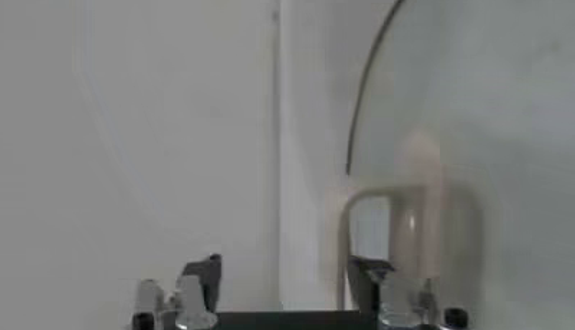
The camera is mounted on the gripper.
Q1. How much larger is the depth of point 92,215 than that of point 525,289? In metres, please.
A1. Seen from the camera, point 92,215 lies further off than point 525,289 by about 0.359 meters.

Q2. What distance separates point 32,220 from the camera? In metres, please.
A2. The distance between the lens and point 32,220 is 0.536 meters.

Q3. How much distance lies between point 107,170 and point 105,134, point to point? In metres, please.
A3. Point 107,170 and point 105,134 are 0.043 meters apart.

Q4. What depth does the camera see point 2,198 at? In metres, please.
A4. The distance between the camera and point 2,198 comes out to 0.523 meters.

Q5. depth of point 107,170
In metres, please.
A5. From the viewpoint of this photo, point 107,170 is 0.547 meters away.

Q6. Tell me the distance between point 2,198 and point 561,98. In metres, please.
A6. The direct distance between point 2,198 and point 561,98 works out to 0.556 meters.

Q7. Camera-to-point 105,134 range? In metres, please.
A7. In camera coordinates, point 105,134 has a depth of 0.539 meters.

Q8. Is point 561,98 nearer than 0.28 meters to the camera or not? Yes or no?
A8. yes

